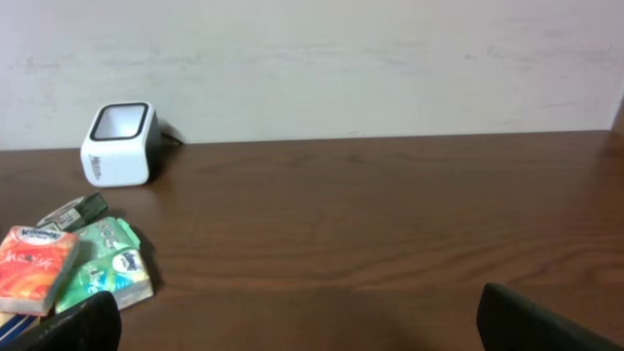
gripper lateral delta to the orange Kleenex pack near 15,285 (mm): left: 208
the orange Kleenex pack near 15,285 forward offset from fingertips along the gripper's axis (mm): 135
